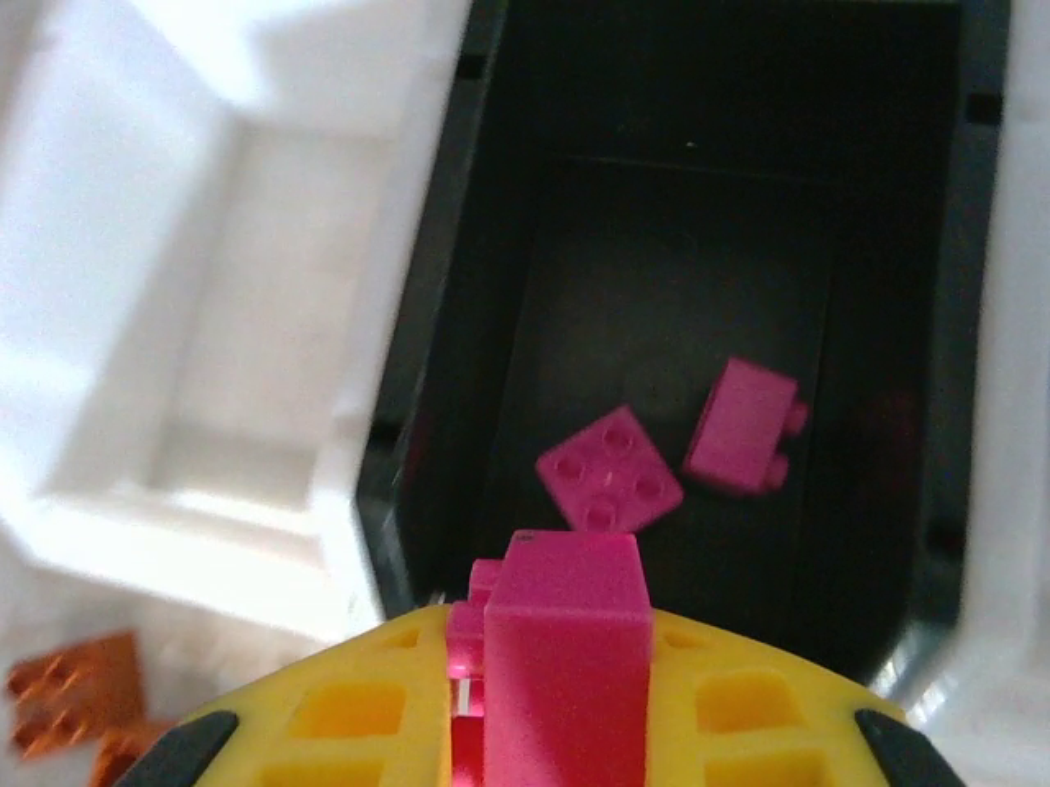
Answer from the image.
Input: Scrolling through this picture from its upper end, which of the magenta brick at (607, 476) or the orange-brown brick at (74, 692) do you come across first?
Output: The magenta brick.
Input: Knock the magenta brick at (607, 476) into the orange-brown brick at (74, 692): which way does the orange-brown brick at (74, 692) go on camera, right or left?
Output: Left.
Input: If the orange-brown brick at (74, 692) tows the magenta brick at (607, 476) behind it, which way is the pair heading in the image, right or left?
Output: Left.
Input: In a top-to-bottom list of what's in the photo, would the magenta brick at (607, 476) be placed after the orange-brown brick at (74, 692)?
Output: No.
